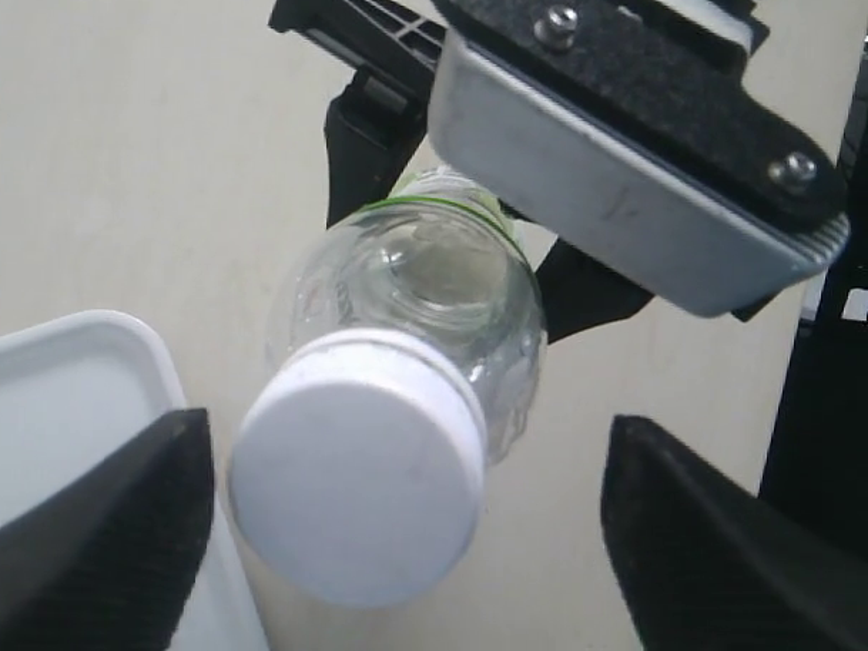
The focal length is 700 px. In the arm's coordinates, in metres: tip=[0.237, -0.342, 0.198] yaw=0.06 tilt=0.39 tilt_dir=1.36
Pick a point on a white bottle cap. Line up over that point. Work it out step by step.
White bottle cap: pixel (358, 483)
Where the gripper would land: (418, 464)
Gap right in the image ~ -0.011 m
Gap up in the image ~ 0.002 m
Image right, in the arm's axes = (cos(yaw), sin(yaw)) = (cos(0.06), sin(0.06)) = (0.998, 0.060)
Image up, in the arm's axes = (-sin(yaw), cos(yaw)) = (-0.060, 0.998)
Move = gap right * image right + gap up * image up = -0.011 * (0.998, 0.060) + 0.002 * (-0.060, 0.998) = (-0.011, 0.001) m
Goal = tip + move = (0.237, -0.342) + (-0.011, 0.001) = (0.226, -0.341) m
Distance to move = sqrt((-0.011)**2 + 0.001**2) = 0.011 m
Lined up before the move (within 0.02 m)? 0.011 < 0.02, so yes
